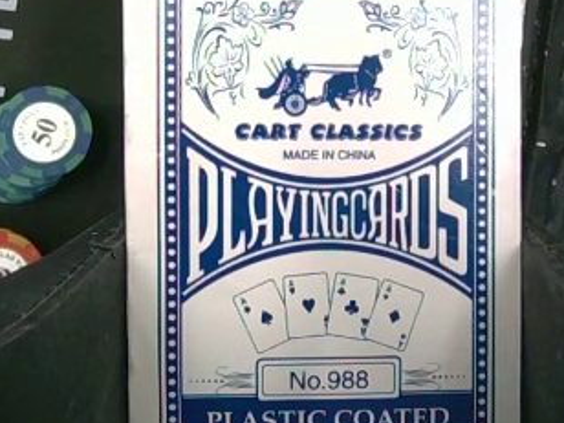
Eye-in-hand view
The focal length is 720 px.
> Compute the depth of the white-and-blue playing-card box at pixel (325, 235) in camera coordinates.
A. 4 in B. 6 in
A. 4 in
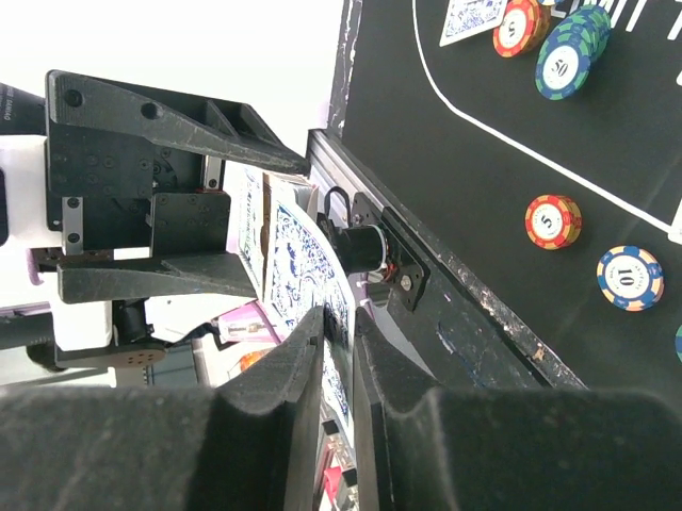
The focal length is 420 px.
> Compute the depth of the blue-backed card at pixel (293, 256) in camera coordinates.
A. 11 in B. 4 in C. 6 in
C. 6 in
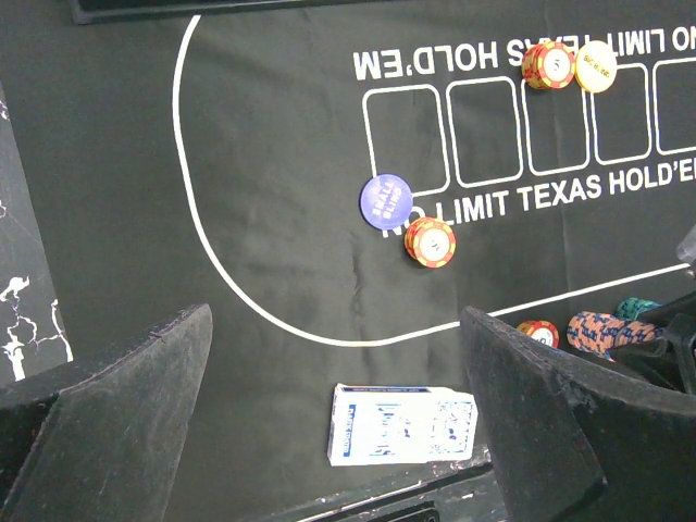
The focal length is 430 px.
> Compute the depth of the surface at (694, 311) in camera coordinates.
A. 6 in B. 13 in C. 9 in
B. 13 in
